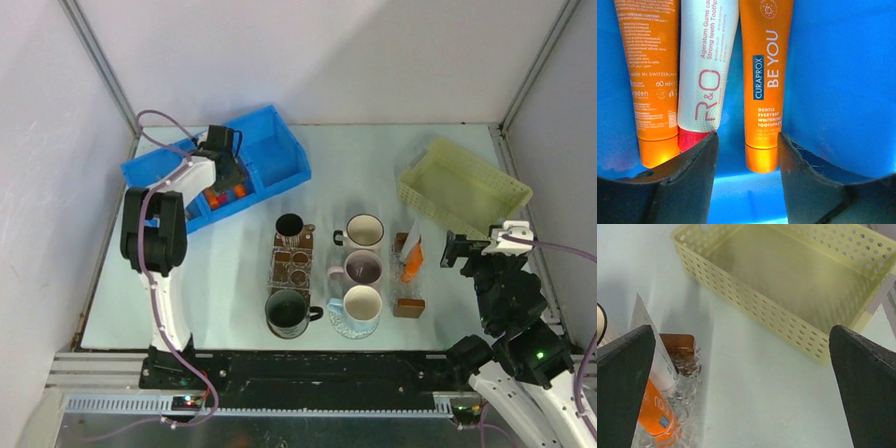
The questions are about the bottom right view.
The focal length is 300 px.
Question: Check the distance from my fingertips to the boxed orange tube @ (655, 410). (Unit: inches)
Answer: About 6.2 inches from the boxed orange tube @ (655, 410).

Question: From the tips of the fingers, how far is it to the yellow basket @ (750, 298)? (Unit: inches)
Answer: Something like 9.9 inches.

